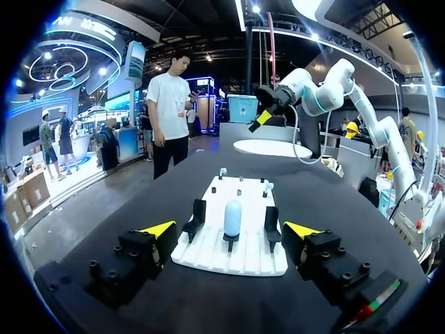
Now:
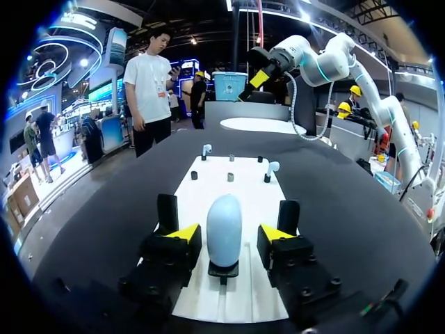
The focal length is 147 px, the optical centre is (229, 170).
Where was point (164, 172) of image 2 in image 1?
[190, 186]
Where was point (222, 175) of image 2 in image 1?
[233, 191]
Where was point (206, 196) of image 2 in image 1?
[222, 204]
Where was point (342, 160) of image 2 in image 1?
[336, 180]
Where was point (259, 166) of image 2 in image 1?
[261, 185]
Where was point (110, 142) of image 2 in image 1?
[125, 152]
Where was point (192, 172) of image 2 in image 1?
[213, 188]
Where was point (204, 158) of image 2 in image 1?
[220, 178]
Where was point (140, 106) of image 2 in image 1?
[161, 123]
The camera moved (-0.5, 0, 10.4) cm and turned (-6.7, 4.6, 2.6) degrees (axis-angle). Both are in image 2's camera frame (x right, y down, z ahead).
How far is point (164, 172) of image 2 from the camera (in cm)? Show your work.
Match in image 1: (190, 186)
Lens distortion: too large to triangulate
Depth by eye ≈ 26.9 cm
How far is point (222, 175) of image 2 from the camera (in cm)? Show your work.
Match in image 1: (233, 191)
Lens distortion: small
Corrected for the turn = (233, 191) rotated by (6.7, -4.6, -2.6) degrees = (222, 174)
Disparity in y = 174 - 175 = -1 px, too small to triangulate
Depth by eye ≈ 24.8 cm
